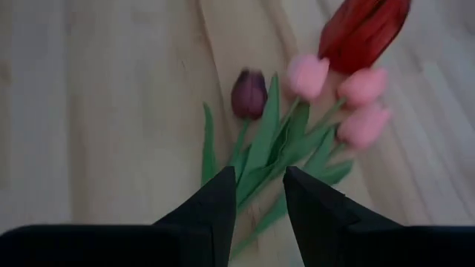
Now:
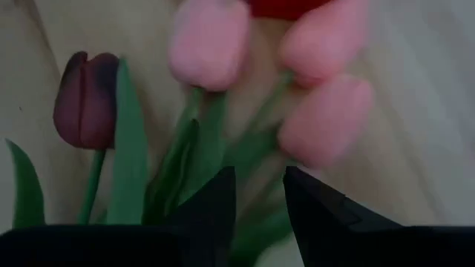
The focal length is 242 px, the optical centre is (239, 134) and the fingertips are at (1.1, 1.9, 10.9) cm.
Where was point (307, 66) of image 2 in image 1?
[354, 97]
